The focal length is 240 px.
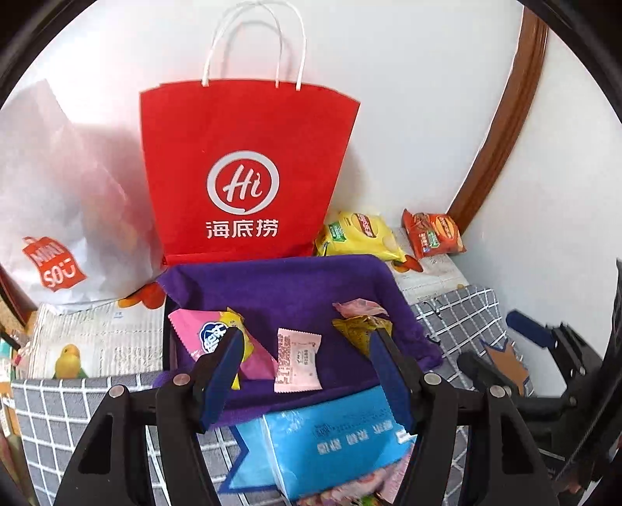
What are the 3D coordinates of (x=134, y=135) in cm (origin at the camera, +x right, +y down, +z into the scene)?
(-23.4, -18.3, 22.4)

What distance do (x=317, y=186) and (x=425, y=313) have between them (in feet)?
0.900

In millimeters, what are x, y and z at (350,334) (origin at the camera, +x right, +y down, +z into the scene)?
(56, 82, 297)

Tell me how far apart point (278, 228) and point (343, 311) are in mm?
140

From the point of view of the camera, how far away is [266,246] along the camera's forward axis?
0.333 meters

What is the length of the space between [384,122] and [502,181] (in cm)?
37.9

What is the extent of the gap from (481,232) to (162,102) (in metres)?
0.724

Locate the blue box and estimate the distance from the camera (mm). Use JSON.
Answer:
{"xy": [331, 440], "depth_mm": 171}

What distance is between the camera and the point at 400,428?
0.186 m

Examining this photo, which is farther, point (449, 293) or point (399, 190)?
point (399, 190)

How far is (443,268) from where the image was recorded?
490 millimetres

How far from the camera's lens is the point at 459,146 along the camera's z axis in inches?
16.47

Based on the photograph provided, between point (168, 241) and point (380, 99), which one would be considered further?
point (380, 99)

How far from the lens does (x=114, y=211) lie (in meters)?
0.219

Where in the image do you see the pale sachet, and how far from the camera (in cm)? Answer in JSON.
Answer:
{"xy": [297, 360], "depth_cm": 25.9}

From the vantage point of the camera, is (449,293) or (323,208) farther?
(449,293)

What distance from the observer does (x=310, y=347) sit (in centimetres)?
27.5

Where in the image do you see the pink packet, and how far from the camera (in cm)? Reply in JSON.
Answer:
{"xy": [194, 331], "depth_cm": 21.6}

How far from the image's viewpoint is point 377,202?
1.601 feet

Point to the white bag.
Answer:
(58, 218)

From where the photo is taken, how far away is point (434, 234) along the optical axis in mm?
495
